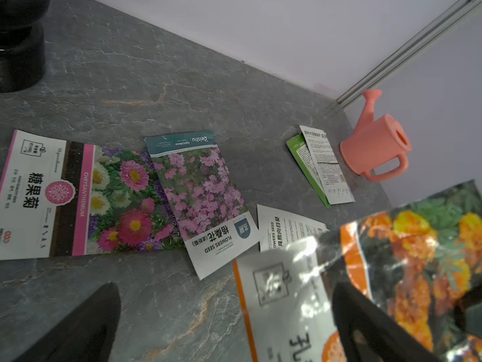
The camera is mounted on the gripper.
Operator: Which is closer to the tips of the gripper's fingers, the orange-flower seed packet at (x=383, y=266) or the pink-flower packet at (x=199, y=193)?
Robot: the orange-flower seed packet
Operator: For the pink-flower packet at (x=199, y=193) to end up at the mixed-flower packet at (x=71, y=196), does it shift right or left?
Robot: left
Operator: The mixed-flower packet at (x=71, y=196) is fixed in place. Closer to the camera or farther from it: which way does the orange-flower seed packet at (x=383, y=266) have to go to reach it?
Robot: farther
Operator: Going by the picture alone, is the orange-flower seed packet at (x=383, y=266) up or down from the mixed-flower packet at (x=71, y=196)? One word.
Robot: down
